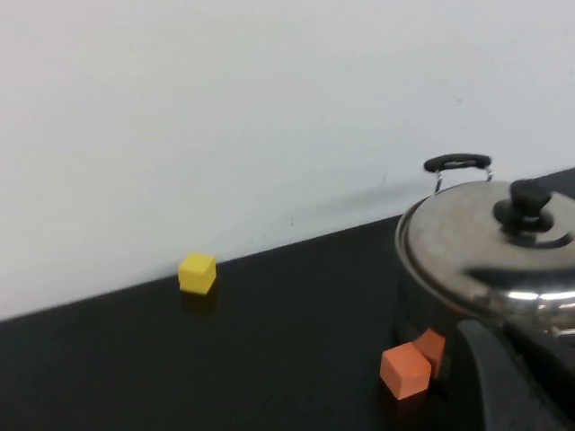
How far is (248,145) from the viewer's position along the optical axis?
0.669 m

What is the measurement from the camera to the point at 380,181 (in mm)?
780

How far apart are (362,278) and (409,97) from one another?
0.810 feet

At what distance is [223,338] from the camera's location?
0.621m

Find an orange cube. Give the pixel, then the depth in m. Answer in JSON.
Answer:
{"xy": [404, 370], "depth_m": 0.540}

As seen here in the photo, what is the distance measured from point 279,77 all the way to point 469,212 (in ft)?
0.867

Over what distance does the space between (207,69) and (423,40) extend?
0.275m

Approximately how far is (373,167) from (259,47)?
0.248 meters

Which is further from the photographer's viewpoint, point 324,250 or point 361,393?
point 324,250

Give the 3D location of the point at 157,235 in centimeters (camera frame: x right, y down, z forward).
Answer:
(-16.1, 1.7, 69.3)

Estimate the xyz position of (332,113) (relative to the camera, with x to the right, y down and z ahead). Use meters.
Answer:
(0.062, -0.139, 0.688)

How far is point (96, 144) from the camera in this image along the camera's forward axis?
599 millimetres

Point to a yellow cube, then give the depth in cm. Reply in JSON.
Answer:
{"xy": [196, 274], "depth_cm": 66.7}

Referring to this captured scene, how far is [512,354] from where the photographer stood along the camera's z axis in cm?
9.4

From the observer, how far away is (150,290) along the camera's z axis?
69.3 cm

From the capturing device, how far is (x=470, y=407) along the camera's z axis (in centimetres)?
9.8

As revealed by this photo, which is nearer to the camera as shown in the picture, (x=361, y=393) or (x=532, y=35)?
(x=361, y=393)

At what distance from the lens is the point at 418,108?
0.732m
